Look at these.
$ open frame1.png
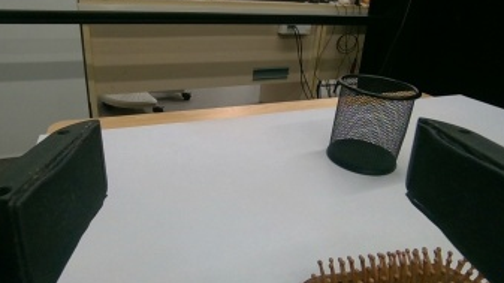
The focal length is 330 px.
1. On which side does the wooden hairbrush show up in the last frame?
right
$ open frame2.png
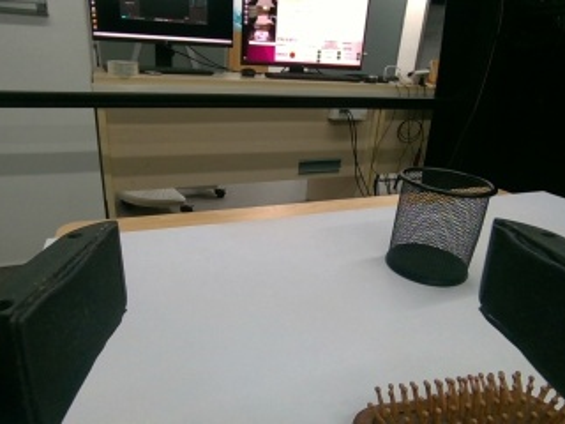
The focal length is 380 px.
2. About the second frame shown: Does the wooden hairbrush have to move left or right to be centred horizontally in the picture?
left
